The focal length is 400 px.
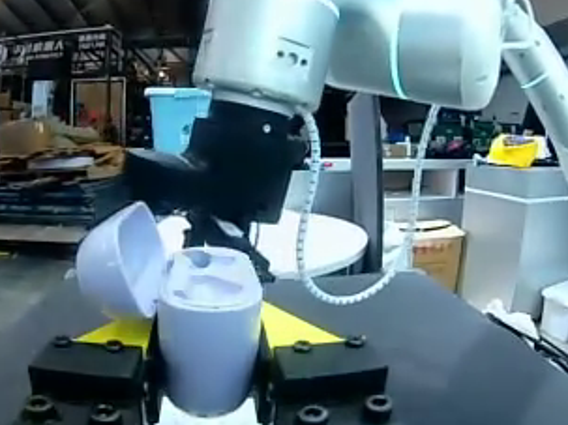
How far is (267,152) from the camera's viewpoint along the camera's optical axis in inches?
10.41

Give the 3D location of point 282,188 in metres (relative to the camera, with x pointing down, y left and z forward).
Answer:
(-0.017, 0.001, 0.279)

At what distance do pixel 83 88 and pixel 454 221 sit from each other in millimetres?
4854

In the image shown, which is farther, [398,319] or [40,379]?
[398,319]

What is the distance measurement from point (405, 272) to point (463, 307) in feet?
0.660

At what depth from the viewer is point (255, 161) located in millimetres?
263

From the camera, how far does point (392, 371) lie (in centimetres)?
41.9

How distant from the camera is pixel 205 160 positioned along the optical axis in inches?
10.13

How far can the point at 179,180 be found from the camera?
245 mm

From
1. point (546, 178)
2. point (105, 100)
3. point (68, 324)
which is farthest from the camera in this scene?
point (105, 100)

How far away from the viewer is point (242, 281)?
0.308 ft

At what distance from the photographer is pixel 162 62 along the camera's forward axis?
5.548m

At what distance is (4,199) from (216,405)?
10.273 ft

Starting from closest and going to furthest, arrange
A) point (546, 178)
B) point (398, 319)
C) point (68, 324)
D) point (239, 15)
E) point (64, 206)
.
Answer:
1. point (239, 15)
2. point (68, 324)
3. point (398, 319)
4. point (546, 178)
5. point (64, 206)

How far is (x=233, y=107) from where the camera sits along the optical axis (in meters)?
0.252

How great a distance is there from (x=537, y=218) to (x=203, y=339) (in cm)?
209.4

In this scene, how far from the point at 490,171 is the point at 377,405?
7.376 ft

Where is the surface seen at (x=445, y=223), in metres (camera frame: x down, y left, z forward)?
(0.099, -1.052, 2.422)

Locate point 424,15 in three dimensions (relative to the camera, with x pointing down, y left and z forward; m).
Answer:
(-0.144, -0.115, 0.265)

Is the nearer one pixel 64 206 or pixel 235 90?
pixel 235 90

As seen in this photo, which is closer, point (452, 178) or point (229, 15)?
point (229, 15)

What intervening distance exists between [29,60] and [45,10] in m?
1.215

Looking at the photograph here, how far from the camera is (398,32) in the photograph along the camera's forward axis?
0.898 ft
